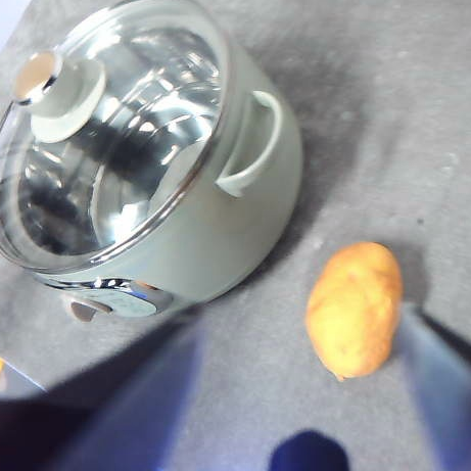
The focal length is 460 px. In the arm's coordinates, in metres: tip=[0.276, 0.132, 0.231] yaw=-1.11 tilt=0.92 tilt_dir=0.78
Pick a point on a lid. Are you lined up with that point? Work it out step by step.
Lid: pixel (111, 121)
Where the gripper would land if it went straight down: (420, 403)
Offset right in the picture ≈ -0.254 m
Offset up in the picture ≈ 0.253 m
Picture right, in the arm's axes = (cos(yaw), sin(yaw)) = (cos(-1.11), sin(-1.11)) = (0.445, -0.896)
Picture up, in the arm's axes = (-sin(yaw), cos(yaw)) = (0.896, 0.445)
Move = offset right × picture right + offset up × picture up = -0.254 × (0.445, -0.896) + 0.253 × (0.896, 0.445) = (0.114, 0.340) m
New position = tip + move = (0.276, 0.132) + (0.114, 0.340) = (0.390, 0.472) m
Distance to move = √(0.114² + 0.340²) = 0.359 m
Lined up (within 0.02 m)? 0.359 ≥ 0.02, so no
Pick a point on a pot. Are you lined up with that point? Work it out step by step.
Pot: pixel (143, 175)
Where the gripper would land if it went straight down: (420, 403)
Offset right in the picture ≈ -0.247 m
Offset up in the picture ≈ 0.219 m
Picture right, in the arm's axes = (cos(yaw), sin(yaw)) = (cos(-1.11), sin(-1.11)) = (0.445, -0.896)
Picture up, in the arm's axes = (-sin(yaw), cos(yaw)) = (0.896, 0.445)
Move = offset right × picture right + offset up × picture up = -0.247 × (0.445, -0.896) + 0.219 × (0.896, 0.445) = (0.086, 0.319) m
New position = tip + move = (0.276, 0.132) + (0.086, 0.319) = (0.362, 0.451) m
Distance to move = √(0.086² + 0.319²) = 0.330 m
Lined up (within 0.02 m)? 0.330 ≥ 0.02, so no
